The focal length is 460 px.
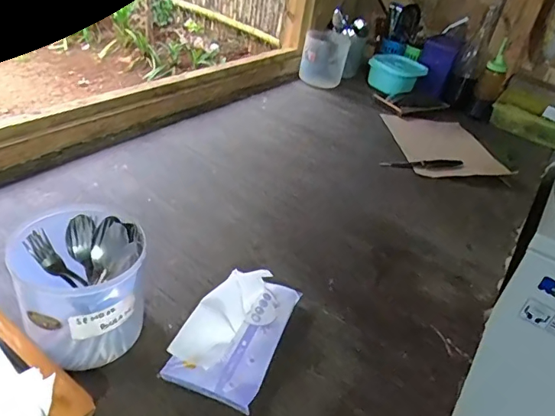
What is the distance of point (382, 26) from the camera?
172.9 centimetres

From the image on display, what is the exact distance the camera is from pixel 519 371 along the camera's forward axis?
1.338 m

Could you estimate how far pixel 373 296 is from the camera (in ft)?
2.355

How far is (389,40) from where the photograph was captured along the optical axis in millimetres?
1563

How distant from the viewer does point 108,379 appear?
1.744ft

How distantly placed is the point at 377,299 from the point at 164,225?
14.29 inches

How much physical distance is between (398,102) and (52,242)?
49.00 inches

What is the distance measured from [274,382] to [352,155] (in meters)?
0.663

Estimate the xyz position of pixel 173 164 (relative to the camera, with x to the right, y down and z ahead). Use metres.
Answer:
(-0.210, -0.089, 0.929)

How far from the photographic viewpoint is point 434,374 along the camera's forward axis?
0.594 m

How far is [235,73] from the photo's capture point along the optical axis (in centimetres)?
121.9

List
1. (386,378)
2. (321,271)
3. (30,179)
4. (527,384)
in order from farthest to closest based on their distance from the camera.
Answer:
(527,384) → (30,179) → (321,271) → (386,378)

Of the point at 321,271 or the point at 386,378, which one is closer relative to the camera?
the point at 386,378

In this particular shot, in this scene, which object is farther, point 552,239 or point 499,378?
point 499,378

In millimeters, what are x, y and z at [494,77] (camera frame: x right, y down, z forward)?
(618, -371, 1313)

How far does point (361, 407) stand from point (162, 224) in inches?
16.50

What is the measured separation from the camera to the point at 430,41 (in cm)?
157.1

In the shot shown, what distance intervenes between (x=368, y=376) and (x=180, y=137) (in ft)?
2.263

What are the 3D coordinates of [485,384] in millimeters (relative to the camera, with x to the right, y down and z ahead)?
(641, 542, 1418)

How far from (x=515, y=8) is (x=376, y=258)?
3.825 feet

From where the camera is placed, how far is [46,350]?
0.511 m

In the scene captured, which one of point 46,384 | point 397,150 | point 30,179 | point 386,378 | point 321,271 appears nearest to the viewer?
point 46,384

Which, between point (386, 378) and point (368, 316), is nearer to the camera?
point (386, 378)
